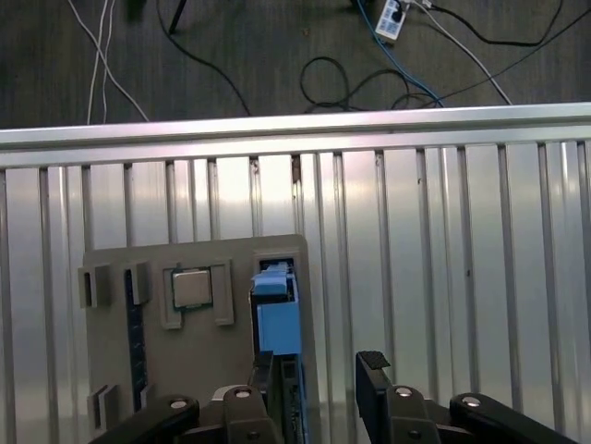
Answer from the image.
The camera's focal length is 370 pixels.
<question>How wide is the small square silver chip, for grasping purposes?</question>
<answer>0.032 m</answer>
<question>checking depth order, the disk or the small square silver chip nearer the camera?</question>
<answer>the disk</answer>
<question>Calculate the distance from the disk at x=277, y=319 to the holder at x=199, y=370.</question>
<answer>0.186 m</answer>
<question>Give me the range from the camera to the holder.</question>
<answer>0.334 m</answer>
